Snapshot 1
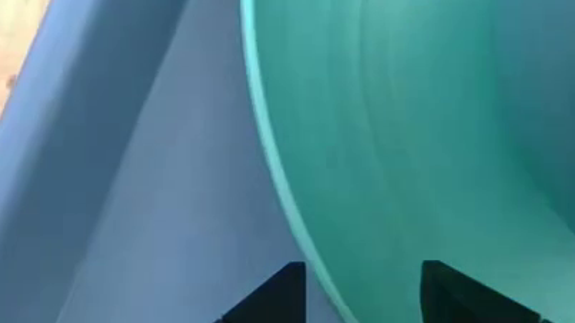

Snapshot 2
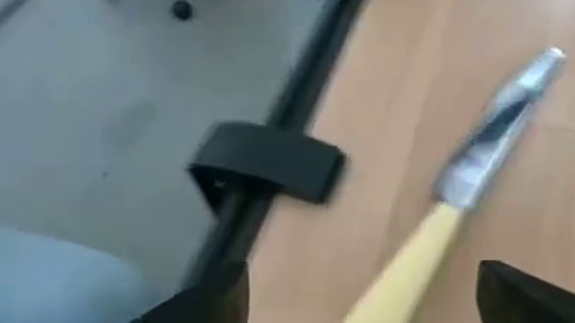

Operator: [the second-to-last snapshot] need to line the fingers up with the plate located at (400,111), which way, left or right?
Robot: right
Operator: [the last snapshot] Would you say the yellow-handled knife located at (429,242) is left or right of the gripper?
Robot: right
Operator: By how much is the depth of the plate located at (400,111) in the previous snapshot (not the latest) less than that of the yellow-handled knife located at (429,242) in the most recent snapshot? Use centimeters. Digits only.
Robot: 3.2
